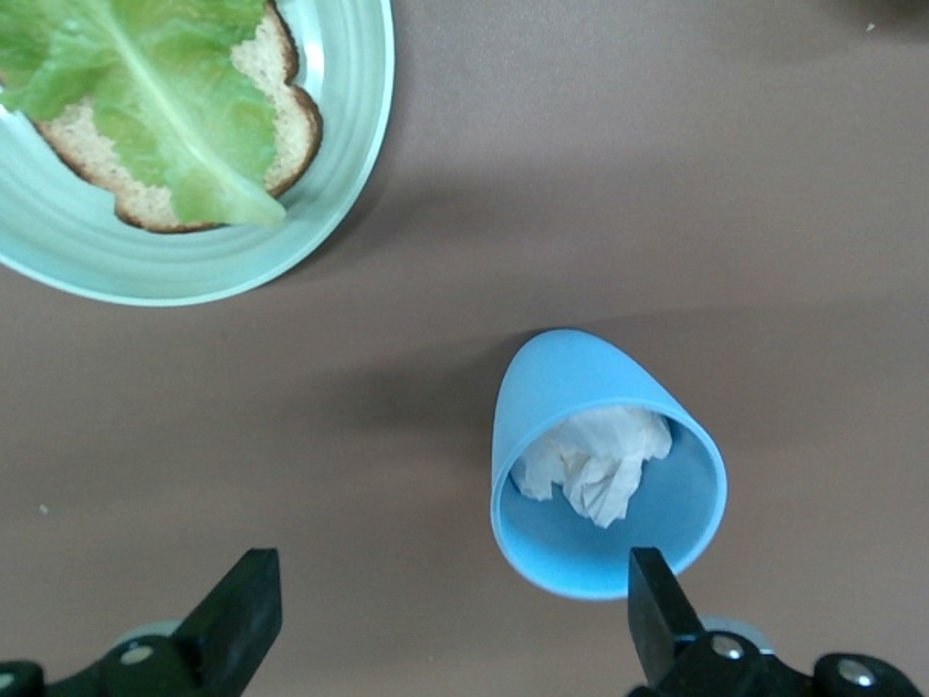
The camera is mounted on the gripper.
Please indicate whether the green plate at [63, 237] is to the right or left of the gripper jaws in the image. Left
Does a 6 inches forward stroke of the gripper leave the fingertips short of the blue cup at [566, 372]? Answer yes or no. No
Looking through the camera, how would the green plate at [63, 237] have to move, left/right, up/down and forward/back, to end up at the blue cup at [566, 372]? 8.1 inches to the right, 2.1 inches down, 0.6 inches back
